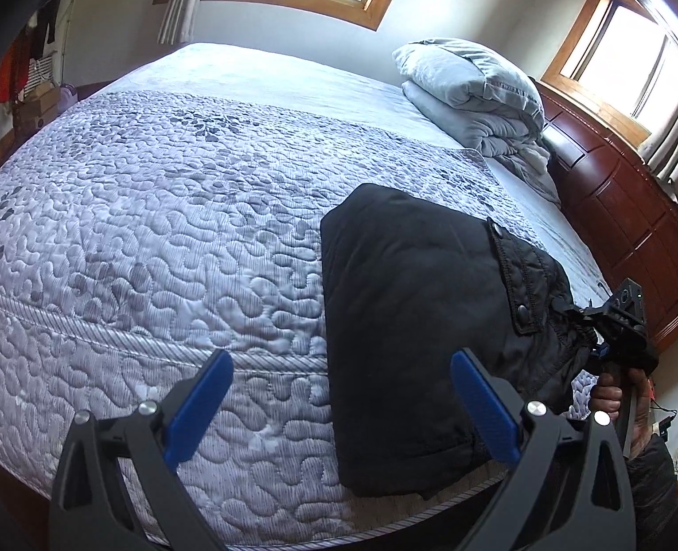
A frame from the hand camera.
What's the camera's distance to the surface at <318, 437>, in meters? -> 0.179 meters
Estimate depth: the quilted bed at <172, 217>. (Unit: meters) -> 0.244 meters
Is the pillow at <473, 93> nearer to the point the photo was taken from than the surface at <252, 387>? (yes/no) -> no
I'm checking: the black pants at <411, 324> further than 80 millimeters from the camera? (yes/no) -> yes
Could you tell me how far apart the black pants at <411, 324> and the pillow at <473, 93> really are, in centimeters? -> 109.8 centimeters
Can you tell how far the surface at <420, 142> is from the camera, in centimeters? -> 72.4 centimeters
